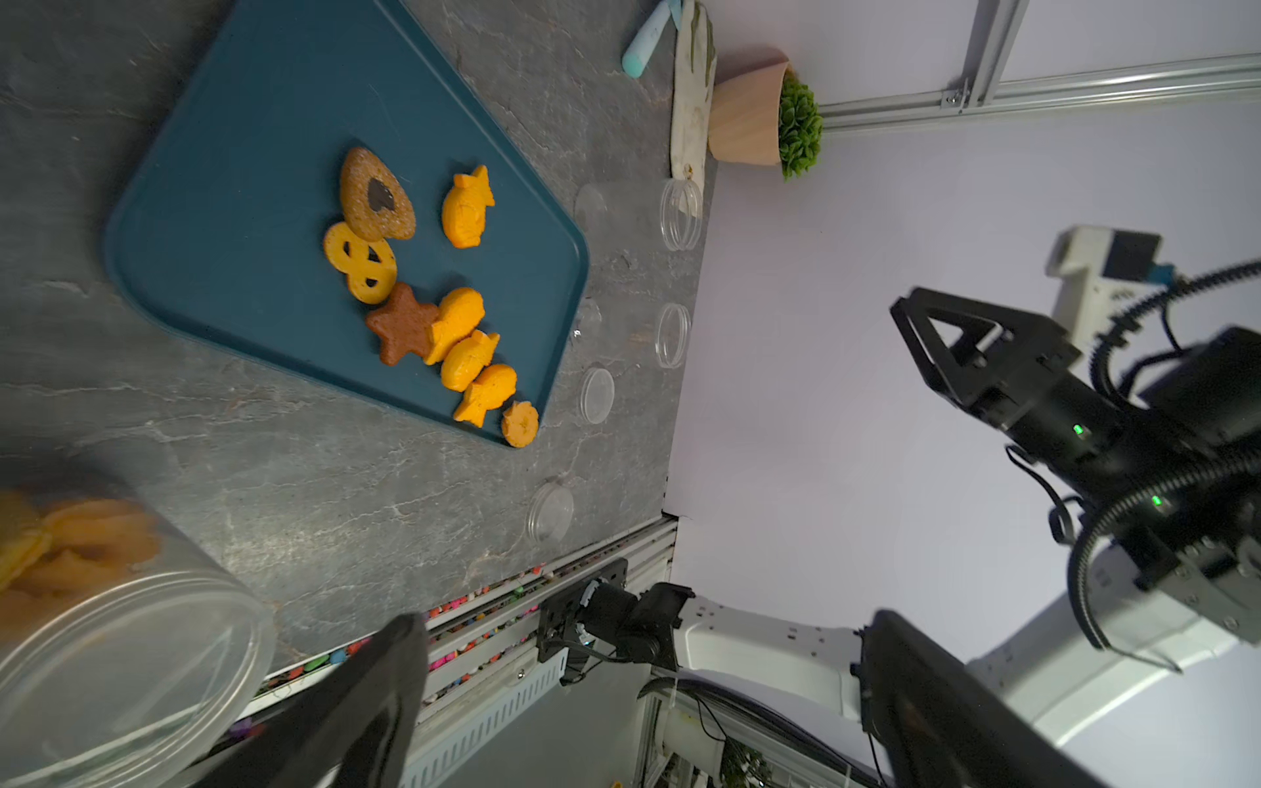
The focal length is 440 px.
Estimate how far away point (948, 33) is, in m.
0.587
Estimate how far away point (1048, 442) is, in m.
0.279
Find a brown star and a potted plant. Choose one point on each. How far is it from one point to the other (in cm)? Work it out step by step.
Brown star: pixel (400, 321), depth ≈ 28.7 cm
Potted plant: pixel (764, 116), depth ≈ 65.7 cm
Offset across the image ≈ 48.1 cm
Depth offset = 65.7 − 28.7 = 37.0 cm
Straight-line distance = √(offset across the image² + depth offset²) = √(48.1² + 37.0²) = 60.7 cm
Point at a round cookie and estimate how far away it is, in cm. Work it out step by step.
Position in the image: (378, 211)
Edges: (340, 195), (404, 192)
Size in pixels = √((404 − 340)² + (195 − 192)²) = 64 px
Real size ≈ 3.8 cm
Depth = focal length × real size ÷ size in pixels = 440 × 3.8 ÷ 64 = 26.1 cm
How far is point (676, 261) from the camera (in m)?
0.694
